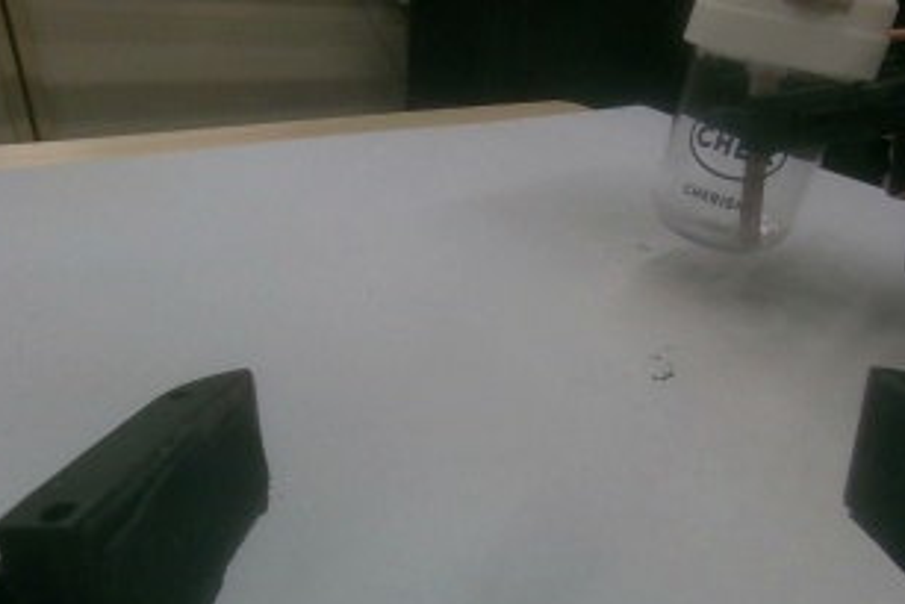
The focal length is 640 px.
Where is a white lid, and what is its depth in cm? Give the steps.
Location: (820, 36)
Edges: (688, 39), (885, 39)
Size in the image = 885 − 688 = 197 px
True size ≈ 7.5 cm
Depth = focal length × true size / size in the image = 640 × 7.5 / 197 = 24.4 cm
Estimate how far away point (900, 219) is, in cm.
50.1
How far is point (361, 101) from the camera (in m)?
1.851
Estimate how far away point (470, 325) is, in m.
0.275
